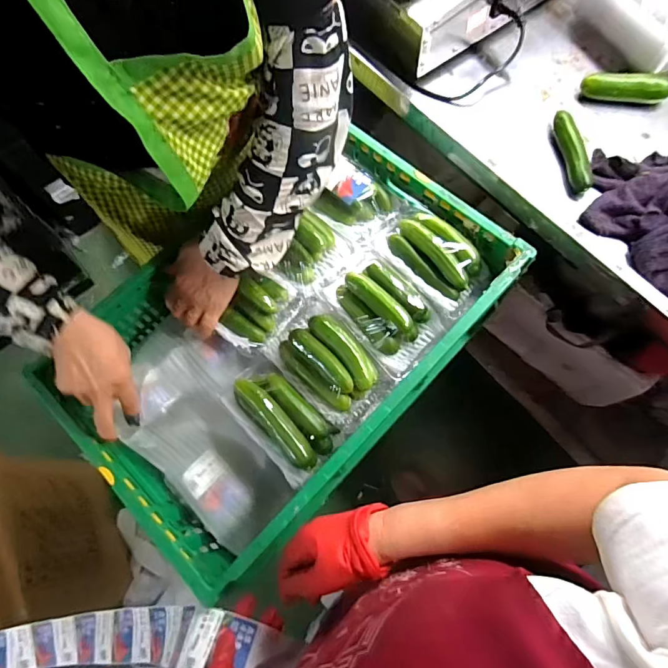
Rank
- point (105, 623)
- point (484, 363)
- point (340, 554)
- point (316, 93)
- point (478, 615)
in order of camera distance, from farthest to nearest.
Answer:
point (484, 363)
point (105, 623)
point (316, 93)
point (340, 554)
point (478, 615)

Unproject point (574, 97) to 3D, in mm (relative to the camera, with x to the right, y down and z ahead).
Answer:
(382, -375, 695)

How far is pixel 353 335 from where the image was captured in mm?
604

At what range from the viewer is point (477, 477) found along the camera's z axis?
123.0cm

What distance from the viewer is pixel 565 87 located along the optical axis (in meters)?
0.697

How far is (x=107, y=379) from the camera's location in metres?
0.534

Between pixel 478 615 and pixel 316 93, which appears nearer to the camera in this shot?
pixel 478 615

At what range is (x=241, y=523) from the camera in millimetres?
582

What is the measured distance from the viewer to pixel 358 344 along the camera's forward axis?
60.0cm

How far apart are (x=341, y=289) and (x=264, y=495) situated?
0.318m

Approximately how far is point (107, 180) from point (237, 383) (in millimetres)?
315

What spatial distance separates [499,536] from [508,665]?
0.551ft

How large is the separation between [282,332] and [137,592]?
1049 mm

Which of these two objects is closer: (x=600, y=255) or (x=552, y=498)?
(x=552, y=498)

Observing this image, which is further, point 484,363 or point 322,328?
point 484,363

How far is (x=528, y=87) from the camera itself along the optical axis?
70.6cm

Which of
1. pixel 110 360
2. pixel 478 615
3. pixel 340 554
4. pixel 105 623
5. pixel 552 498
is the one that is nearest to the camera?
pixel 478 615

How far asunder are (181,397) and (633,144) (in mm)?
766

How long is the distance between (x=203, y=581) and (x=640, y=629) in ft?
1.385

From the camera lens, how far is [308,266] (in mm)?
644

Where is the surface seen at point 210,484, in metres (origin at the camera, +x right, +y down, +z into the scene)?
(-0.168, 0.204, 0.595)

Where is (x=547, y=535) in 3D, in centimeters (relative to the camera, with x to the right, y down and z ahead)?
(16.4, 15.5, 33.7)

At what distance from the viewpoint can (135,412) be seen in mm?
578
